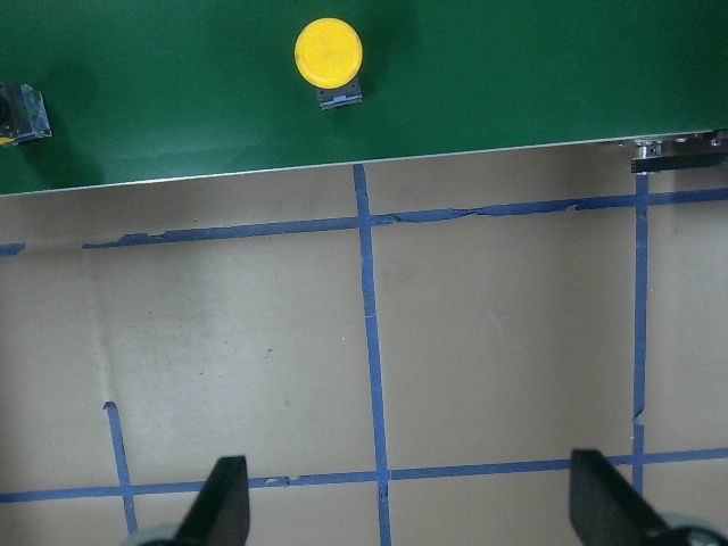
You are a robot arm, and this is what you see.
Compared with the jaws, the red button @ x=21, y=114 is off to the left.
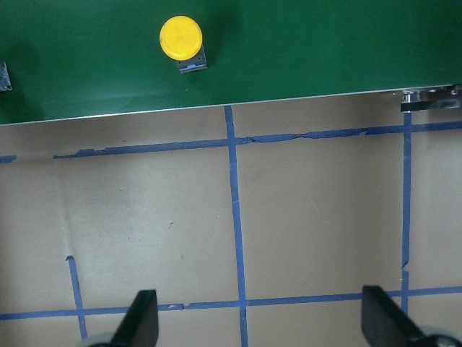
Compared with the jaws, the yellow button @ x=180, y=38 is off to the left.
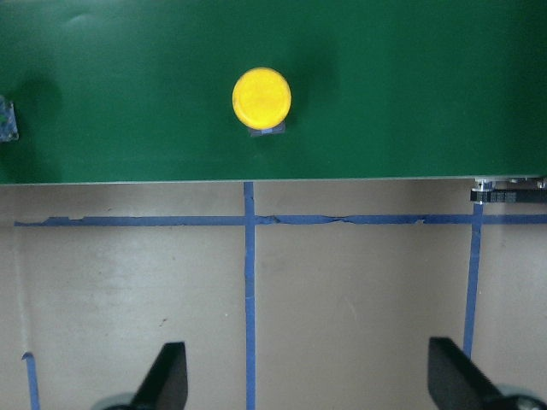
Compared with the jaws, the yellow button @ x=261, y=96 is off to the left.
